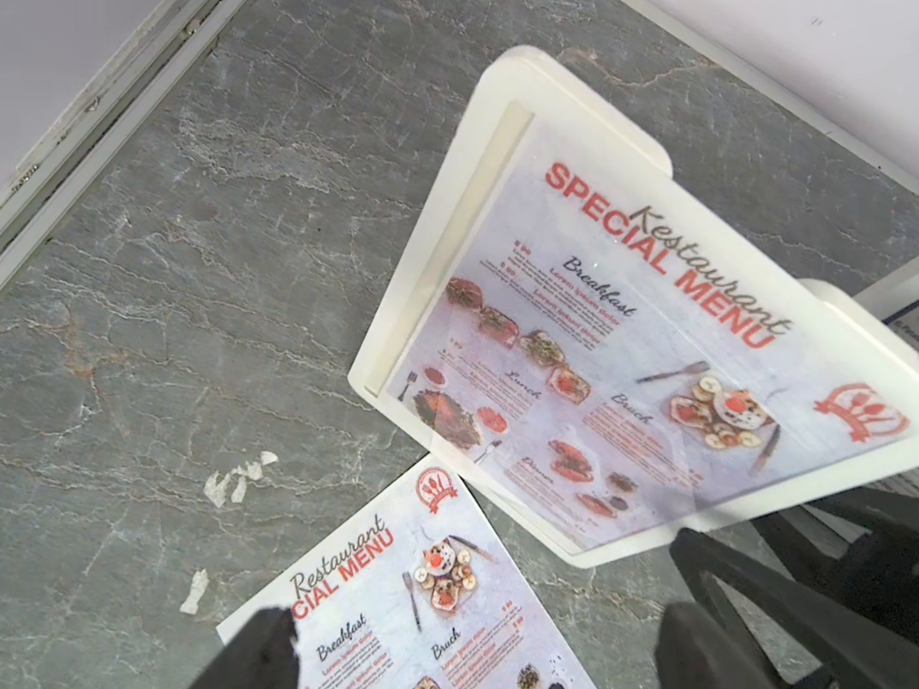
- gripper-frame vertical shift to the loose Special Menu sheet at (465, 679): down by 212 mm
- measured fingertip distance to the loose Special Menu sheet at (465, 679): 248 mm
